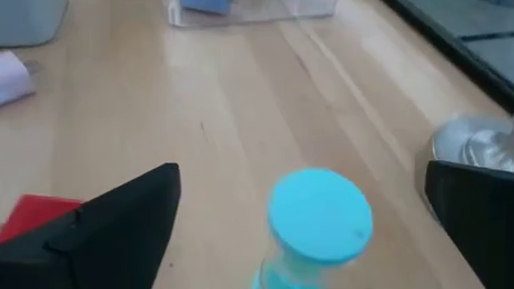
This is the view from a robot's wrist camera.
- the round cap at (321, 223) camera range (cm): 14.6
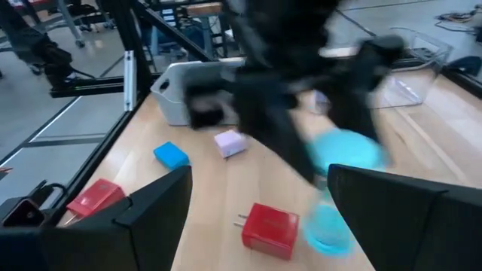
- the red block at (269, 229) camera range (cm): 27.0
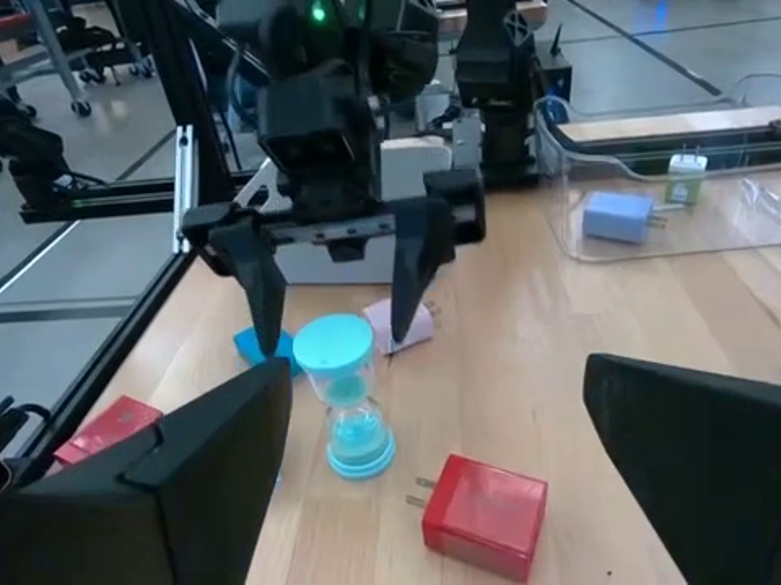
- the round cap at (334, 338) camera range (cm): 28.7
